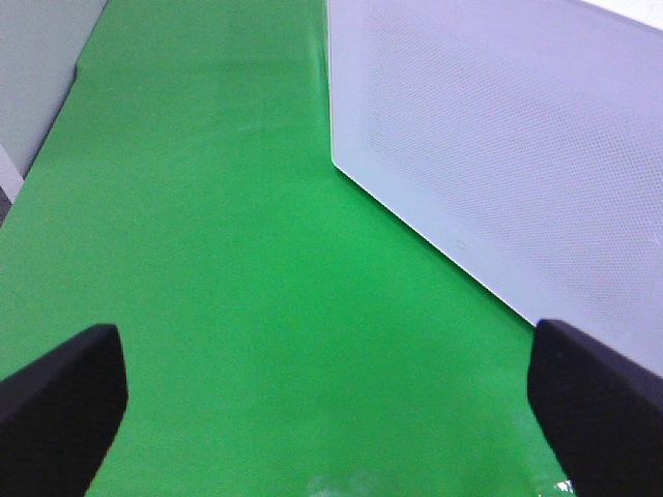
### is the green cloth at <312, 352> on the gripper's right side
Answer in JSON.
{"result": false}

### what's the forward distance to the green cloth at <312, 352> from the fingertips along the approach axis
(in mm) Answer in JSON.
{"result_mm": 246}

